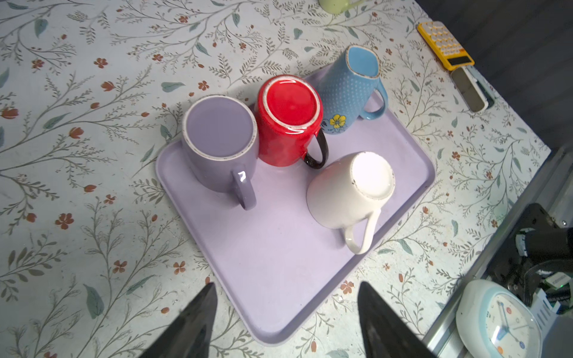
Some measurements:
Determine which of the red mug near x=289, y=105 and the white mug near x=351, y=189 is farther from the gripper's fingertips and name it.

the red mug

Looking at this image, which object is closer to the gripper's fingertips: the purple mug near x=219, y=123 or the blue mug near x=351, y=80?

the purple mug

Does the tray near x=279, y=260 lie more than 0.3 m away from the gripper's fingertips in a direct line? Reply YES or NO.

NO

